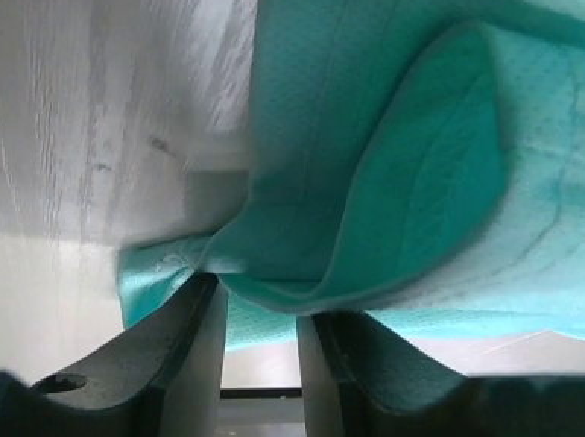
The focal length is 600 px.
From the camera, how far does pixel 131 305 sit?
0.156 meters

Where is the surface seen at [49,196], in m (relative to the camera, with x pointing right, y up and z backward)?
(-0.045, 0.004, -0.108)

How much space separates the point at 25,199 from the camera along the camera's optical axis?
10.9 cm

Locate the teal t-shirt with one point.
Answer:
[458, 128]

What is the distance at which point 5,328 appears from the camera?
19.4 centimetres

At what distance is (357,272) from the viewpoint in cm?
12.0

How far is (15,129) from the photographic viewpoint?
0.087m

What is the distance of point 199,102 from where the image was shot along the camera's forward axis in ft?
0.281

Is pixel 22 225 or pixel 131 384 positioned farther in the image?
pixel 22 225

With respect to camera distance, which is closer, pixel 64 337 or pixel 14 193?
pixel 14 193

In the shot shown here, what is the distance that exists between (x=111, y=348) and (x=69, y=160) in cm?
3.1

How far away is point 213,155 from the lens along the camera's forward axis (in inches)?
3.97

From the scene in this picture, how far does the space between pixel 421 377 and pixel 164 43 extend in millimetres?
53

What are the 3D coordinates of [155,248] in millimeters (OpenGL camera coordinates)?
(-31, -7, -136)

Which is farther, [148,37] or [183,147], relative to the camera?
[183,147]

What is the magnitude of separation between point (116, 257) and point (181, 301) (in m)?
0.037

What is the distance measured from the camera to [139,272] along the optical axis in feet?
0.468
